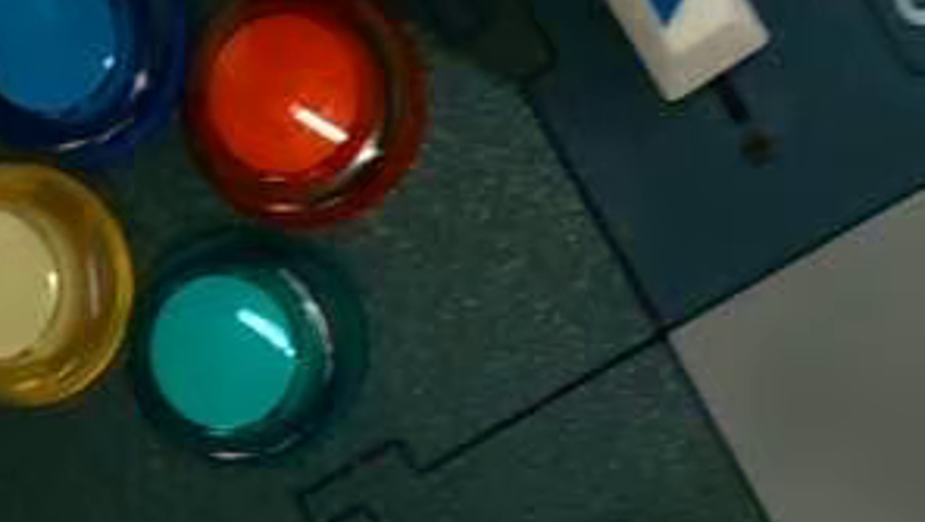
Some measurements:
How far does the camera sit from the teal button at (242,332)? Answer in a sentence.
It's 171 mm away.
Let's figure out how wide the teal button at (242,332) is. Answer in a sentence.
It measures about 23 mm.
